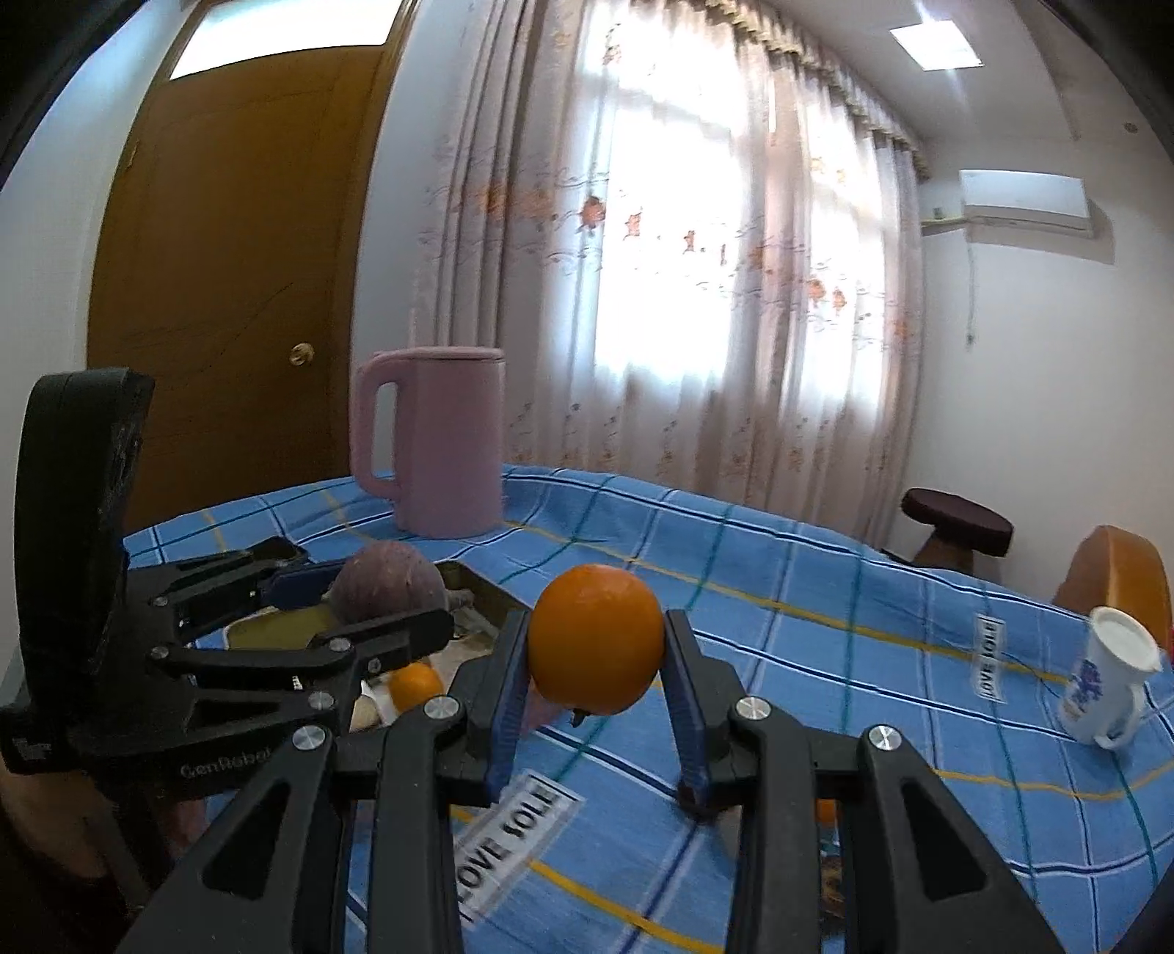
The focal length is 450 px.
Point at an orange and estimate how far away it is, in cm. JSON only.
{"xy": [596, 624], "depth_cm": 10.2}
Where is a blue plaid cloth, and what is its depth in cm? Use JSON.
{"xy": [850, 637], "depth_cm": 34.8}
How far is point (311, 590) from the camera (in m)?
0.16
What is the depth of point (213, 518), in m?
0.39
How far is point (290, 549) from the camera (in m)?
0.40
